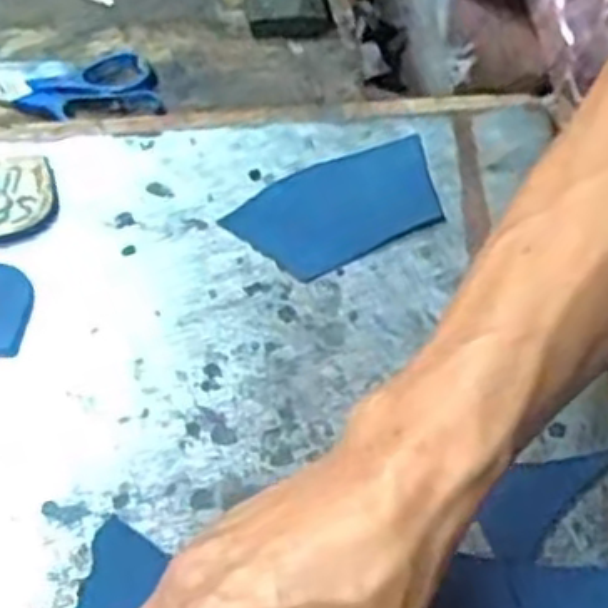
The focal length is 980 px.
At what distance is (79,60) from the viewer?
2.113 ft

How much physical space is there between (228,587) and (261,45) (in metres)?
0.438

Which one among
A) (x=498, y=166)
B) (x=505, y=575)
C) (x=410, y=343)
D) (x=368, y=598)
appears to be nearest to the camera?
(x=368, y=598)

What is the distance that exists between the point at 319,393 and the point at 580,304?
15.9 cm

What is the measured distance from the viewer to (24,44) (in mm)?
660

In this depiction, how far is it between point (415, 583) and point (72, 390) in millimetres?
219

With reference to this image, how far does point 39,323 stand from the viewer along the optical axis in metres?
0.481

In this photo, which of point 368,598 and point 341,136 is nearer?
point 368,598

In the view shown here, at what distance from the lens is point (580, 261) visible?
1.081ft

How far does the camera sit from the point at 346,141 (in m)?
0.553

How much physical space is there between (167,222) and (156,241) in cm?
1.4

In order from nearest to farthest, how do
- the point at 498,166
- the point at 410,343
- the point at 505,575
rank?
the point at 505,575
the point at 410,343
the point at 498,166

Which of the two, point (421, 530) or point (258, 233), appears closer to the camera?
point (421, 530)

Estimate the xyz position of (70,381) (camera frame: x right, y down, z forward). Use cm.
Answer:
(-11.3, 3.8, 46.4)

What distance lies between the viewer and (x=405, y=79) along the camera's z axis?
111.8 cm

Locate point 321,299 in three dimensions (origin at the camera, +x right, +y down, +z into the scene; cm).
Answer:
(0.8, -0.2, 49.0)

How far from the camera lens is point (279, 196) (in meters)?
0.523

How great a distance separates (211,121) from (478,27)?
1581 millimetres

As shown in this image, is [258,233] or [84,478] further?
[258,233]

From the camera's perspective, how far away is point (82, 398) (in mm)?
458

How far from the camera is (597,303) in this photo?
331 mm

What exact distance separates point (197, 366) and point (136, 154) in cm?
14.9

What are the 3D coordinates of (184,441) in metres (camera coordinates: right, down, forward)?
(-0.055, 0.063, 0.443)
